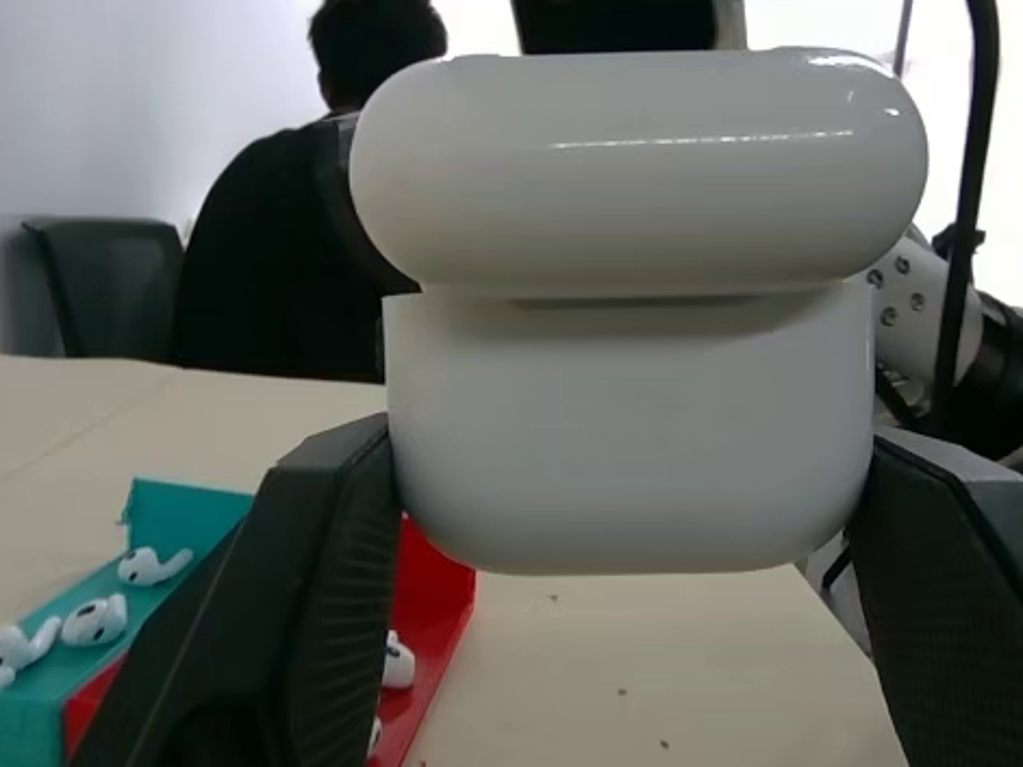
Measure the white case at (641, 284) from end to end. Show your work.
Actual size ≈ 5.0 cm
Endpoints: (635, 55), (649, 571)
Apparent size = sqrt((649 - 635)^2 + (571 - 55)^2) = 516 px
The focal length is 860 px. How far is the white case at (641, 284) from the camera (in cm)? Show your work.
Distance = focal length * actual size / apparent size = 860 * 5.0 / 516 = 8.3 cm
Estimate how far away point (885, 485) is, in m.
0.088
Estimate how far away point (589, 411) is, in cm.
8.5
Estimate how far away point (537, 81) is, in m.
0.076
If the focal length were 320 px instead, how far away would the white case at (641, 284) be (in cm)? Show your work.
Distance = focal length * actual size / apparent size = 320 * 5.0 / 516 = 3.1 cm
